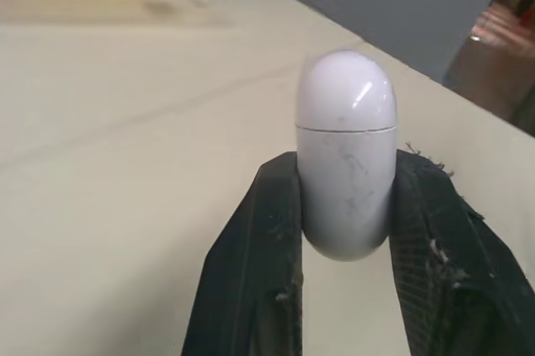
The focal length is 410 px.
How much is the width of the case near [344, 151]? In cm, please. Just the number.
1.9
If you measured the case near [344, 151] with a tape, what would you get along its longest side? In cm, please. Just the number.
4.1
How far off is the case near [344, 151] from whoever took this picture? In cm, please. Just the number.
7.5
